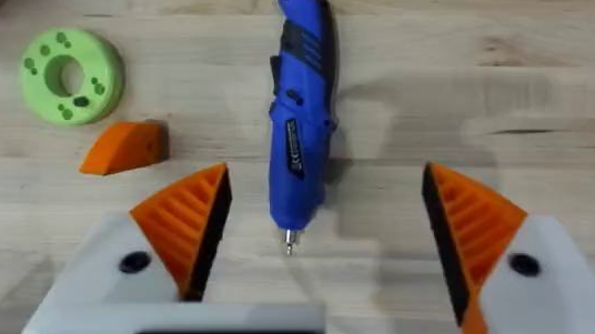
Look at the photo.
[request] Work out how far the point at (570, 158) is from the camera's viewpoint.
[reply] ~35.2 centimeters
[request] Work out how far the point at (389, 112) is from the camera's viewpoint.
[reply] ~36.6 centimeters
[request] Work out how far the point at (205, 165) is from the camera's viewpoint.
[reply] ~38.7 centimeters
